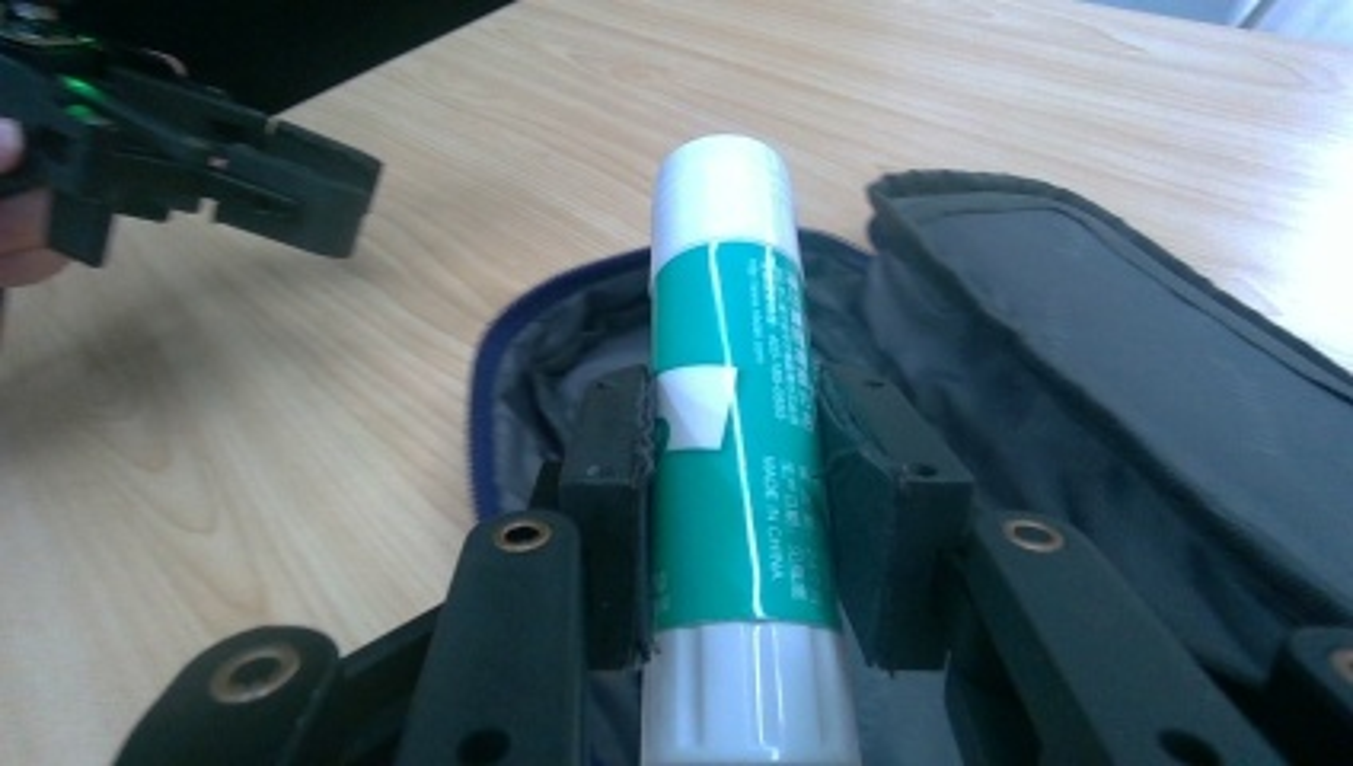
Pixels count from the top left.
1. From the green-and-white label at (738, 534), how far is the glue stick at (745, 675)?
The real-world distance between the green-and-white label at (738, 534) and the glue stick at (745, 675) is approximately 1.6 cm.
2. What's the green-and-white label at (738, 534)'s width?
The green-and-white label at (738, 534) is approximately 2.0 cm in width.
